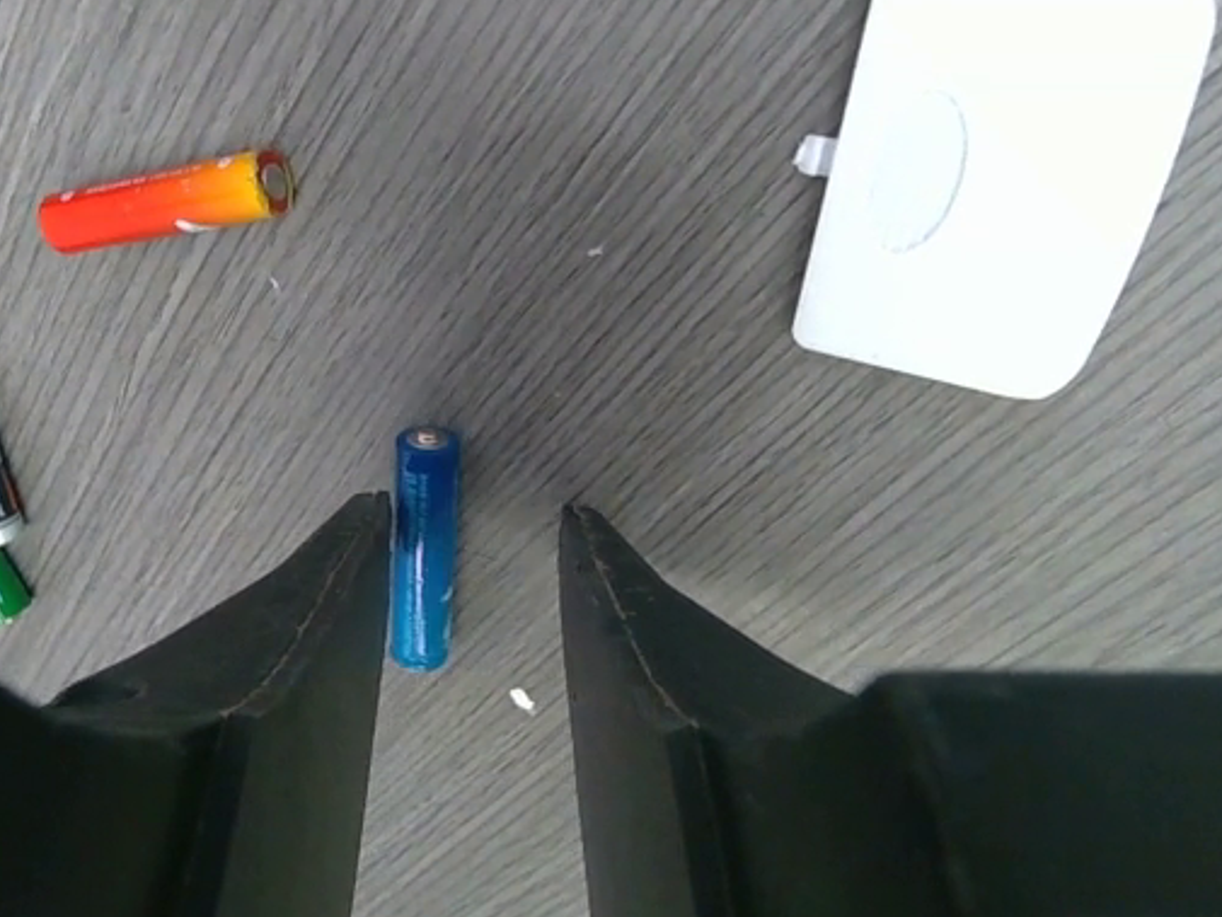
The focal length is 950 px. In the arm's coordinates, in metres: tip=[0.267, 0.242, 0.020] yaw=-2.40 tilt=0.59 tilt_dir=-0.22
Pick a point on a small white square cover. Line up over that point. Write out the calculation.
Small white square cover: pixel (1022, 100)
Going straight down, the gripper lands at: (487, 511)
Gap right in the image: about 0.065 m
Gap up in the image: about 0.067 m
Image right, in the arm's axes = (cos(yaw), sin(yaw)) = (cos(-2.40), sin(-2.40)) = (-0.737, -0.675)
Image up, in the arm's axes = (-sin(yaw), cos(yaw)) = (0.675, -0.737)
Move = gap right * image right + gap up * image up = 0.065 * (-0.737, -0.675) + 0.067 * (0.675, -0.737) = (-0.003, -0.093) m
Target = tip + move = (0.267, 0.242) + (-0.003, -0.093) = (0.264, 0.149) m
Length of the move = sqrt((-0.003)^2 + (-0.093)^2) = 0.093 m
Already lined up (within 0.02 m)? 0.093 >= 0.02, so no
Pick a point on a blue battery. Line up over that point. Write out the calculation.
Blue battery: pixel (424, 451)
Going straight down, the gripper lands at: (487, 511)
Gap right in the image: about -0.008 m
Gap up in the image: about 0.012 m
Image right, in the arm's axes = (cos(yaw), sin(yaw)) = (cos(-2.40), sin(-2.40)) = (-0.737, -0.675)
Image up, in the arm's axes = (-sin(yaw), cos(yaw)) = (0.675, -0.737)
Move = gap right * image right + gap up * image up = -0.008 * (-0.737, -0.675) + 0.012 * (0.675, -0.737) = (0.014, -0.003) m
Target = tip + move = (0.267, 0.242) + (0.014, -0.003) = (0.281, 0.239) m
Length of the move = sqrt(0.014^2 + (-0.003)^2) = 0.014 m
Already lined up (within 0.02 m)? 0.014 < 0.02, so yes
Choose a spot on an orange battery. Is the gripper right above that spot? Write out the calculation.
Orange battery: pixel (240, 187)
Going straight down, the gripper lands at: (487, 511)
Gap right in the image: about -0.034 m
Gap up in the image: about 0.052 m
Image right, in the arm's axes = (cos(yaw), sin(yaw)) = (cos(-2.40), sin(-2.40)) = (-0.737, -0.675)
Image up, in the arm's axes = (-sin(yaw), cos(yaw)) = (0.675, -0.737)
Move = gap right * image right + gap up * image up = -0.034 * (-0.737, -0.675) + 0.052 * (0.675, -0.737) = (0.060, -0.015) m
Target = tip + move = (0.267, 0.242) + (0.060, -0.015) = (0.327, 0.227) m
Length of the move = sqrt(0.060^2 + (-0.015)^2) = 0.062 m
Lined up (within 0.02 m)? 0.062 >= 0.02, so no
